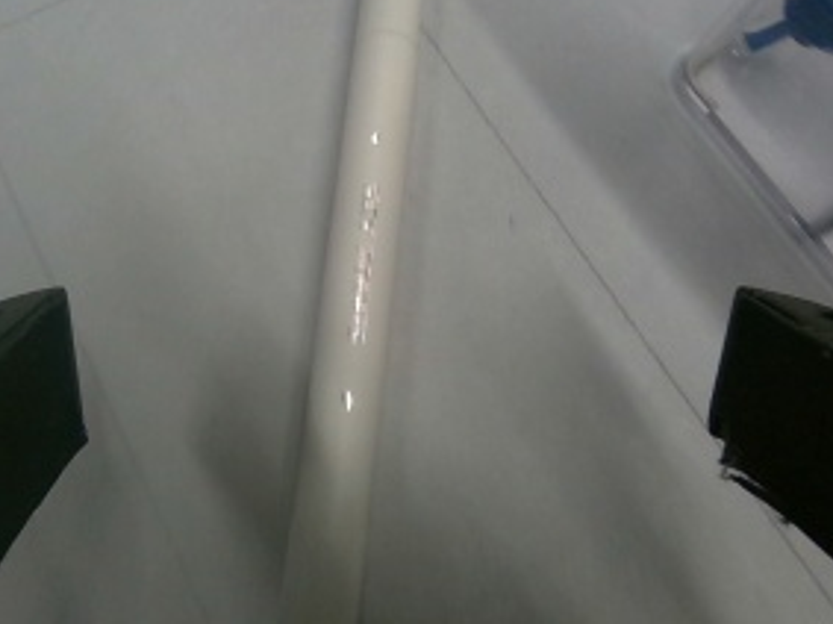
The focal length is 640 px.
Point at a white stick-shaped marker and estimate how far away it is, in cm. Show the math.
Pixel: (351, 351)
Edge pixels: (325, 271), (392, 278)
Size in the image = sqrt((392 - 325)**2 + (278 - 271)**2) = 67 px
Physical size ~ 1.2 cm
Depth = focal length * physical size / size in the image = 640 * 1.2 / 67 = 11.5 cm
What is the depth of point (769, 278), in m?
0.12
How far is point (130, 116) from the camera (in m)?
0.13
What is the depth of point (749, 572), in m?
0.11
